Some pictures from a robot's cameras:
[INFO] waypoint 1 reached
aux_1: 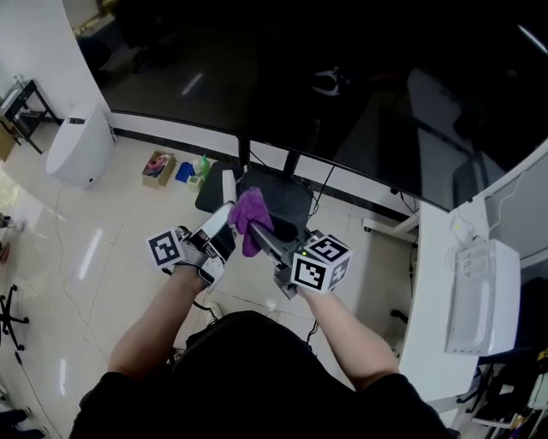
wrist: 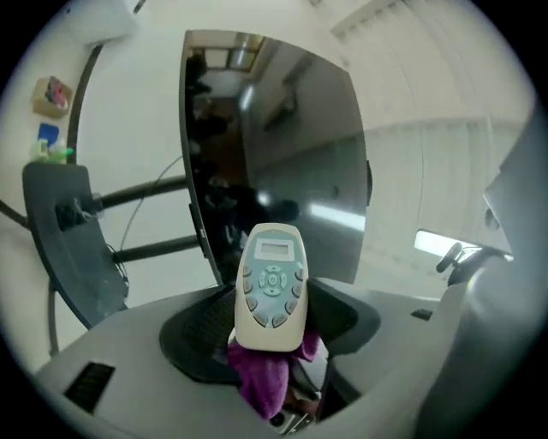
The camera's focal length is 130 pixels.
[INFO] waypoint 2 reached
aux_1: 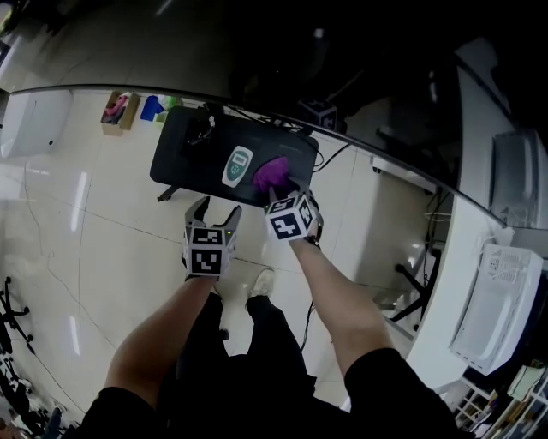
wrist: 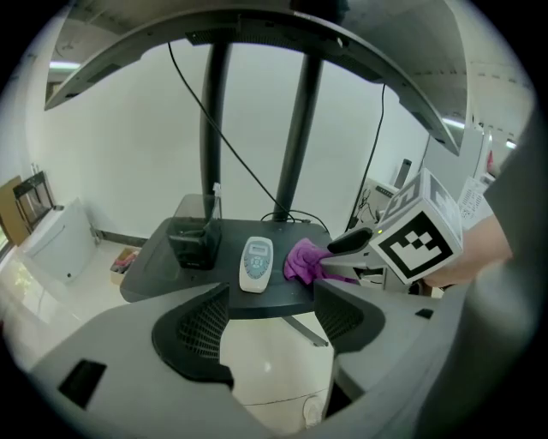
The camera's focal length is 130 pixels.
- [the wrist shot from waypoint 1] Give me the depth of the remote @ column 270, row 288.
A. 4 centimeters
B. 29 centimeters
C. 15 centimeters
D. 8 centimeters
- D
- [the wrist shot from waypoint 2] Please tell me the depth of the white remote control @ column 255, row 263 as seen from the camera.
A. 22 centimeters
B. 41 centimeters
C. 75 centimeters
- A
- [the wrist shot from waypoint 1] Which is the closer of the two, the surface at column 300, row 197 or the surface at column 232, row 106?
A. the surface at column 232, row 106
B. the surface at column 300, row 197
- A
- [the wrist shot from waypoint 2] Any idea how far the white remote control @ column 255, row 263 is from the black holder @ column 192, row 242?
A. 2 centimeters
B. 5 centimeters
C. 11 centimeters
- C
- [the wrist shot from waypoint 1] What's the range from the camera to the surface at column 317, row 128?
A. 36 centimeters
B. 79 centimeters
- A
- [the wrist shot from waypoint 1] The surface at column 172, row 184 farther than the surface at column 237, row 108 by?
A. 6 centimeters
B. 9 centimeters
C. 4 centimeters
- B
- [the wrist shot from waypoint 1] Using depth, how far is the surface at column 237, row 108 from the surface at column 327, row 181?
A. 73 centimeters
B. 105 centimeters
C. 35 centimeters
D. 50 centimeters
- C
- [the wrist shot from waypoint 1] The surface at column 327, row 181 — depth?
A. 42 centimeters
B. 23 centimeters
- A
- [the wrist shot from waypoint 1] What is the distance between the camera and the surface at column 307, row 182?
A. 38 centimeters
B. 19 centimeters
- A
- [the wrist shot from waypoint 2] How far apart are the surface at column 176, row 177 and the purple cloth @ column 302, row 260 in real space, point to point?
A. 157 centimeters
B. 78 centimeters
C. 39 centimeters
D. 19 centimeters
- B
